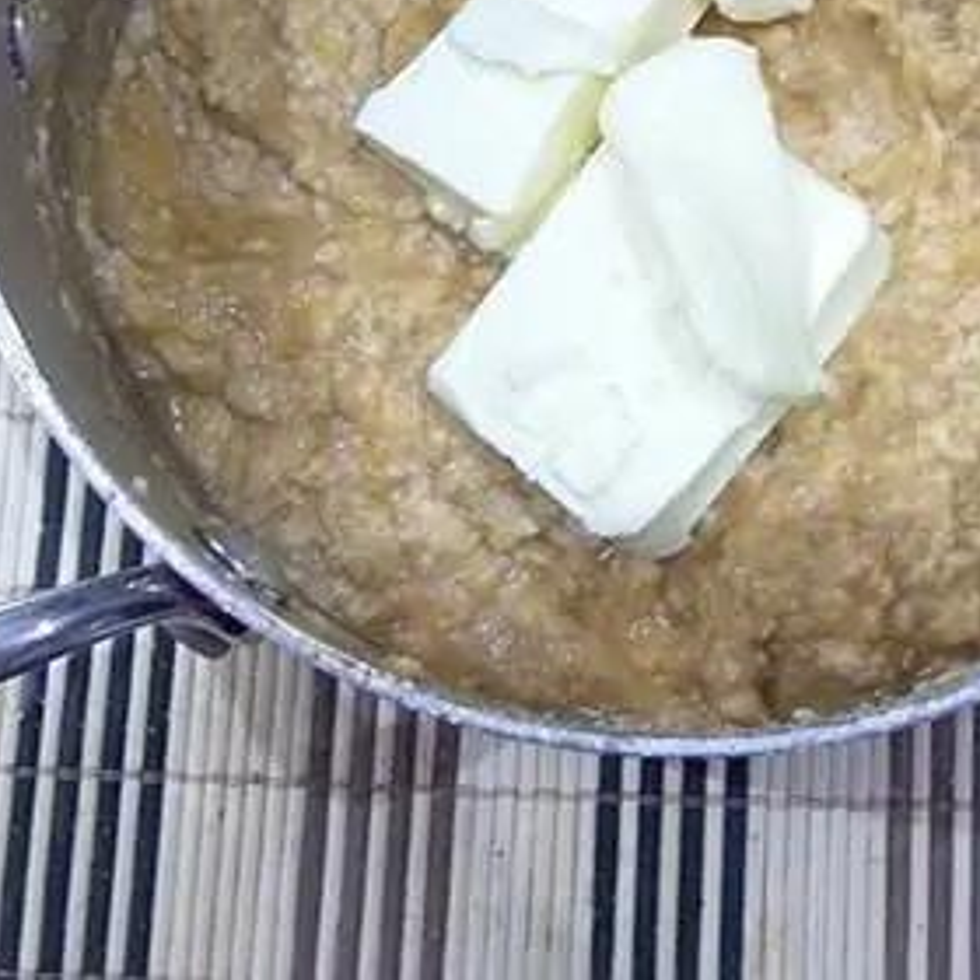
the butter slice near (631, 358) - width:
4.8 cm
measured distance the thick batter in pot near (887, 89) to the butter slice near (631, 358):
6.5 cm
